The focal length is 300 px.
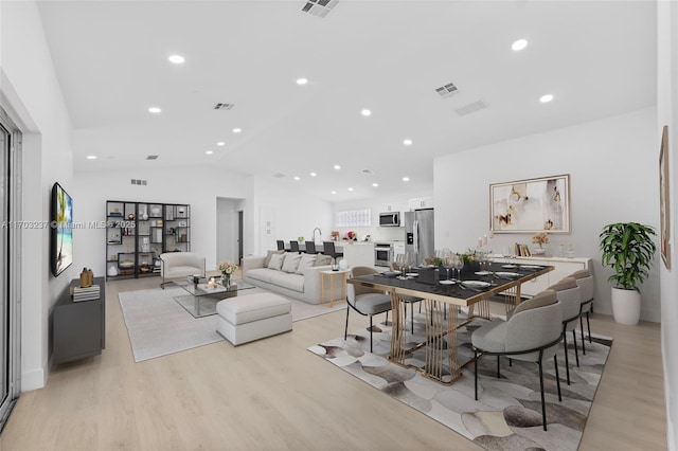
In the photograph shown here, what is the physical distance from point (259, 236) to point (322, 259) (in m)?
4.65

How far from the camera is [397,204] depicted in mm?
9367

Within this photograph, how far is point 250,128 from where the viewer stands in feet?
18.7

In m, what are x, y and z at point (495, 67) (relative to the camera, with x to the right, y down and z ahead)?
(1.76, -1.78, 3.41)

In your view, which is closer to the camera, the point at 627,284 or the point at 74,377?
the point at 74,377

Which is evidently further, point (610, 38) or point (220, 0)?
point (610, 38)

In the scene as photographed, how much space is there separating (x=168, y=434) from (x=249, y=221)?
819cm

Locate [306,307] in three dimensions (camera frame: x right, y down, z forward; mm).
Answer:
(-513, 1303, 4805)

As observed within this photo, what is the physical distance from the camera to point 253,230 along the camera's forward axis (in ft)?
31.4

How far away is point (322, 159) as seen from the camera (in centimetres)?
764

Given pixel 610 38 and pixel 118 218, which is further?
pixel 118 218

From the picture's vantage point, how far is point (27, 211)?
2.35 m

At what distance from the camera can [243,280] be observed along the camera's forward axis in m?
6.99

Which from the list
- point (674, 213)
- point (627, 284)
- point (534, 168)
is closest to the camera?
point (674, 213)

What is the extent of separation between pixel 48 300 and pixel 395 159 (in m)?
6.09

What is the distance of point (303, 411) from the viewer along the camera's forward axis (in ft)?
6.95

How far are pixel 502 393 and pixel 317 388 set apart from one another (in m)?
1.43

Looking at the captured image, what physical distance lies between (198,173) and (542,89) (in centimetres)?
849

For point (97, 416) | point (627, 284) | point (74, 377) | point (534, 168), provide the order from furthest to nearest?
point (534, 168) > point (627, 284) > point (74, 377) > point (97, 416)

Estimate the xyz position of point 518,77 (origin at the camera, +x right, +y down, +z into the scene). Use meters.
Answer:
(2.12, -1.74, 3.57)

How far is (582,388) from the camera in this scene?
2385 mm

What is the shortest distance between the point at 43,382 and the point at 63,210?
5.42 feet

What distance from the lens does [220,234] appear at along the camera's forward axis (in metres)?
10.5
